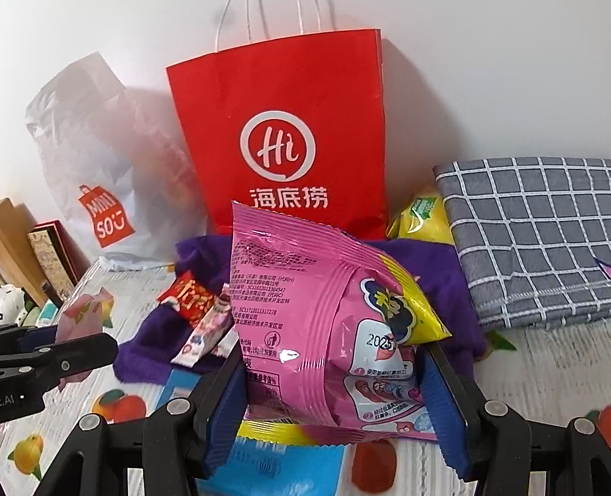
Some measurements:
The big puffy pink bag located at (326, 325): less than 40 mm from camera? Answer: no
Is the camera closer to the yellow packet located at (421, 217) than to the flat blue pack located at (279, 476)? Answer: no
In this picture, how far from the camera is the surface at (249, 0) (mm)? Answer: 315
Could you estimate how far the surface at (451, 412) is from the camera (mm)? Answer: 68
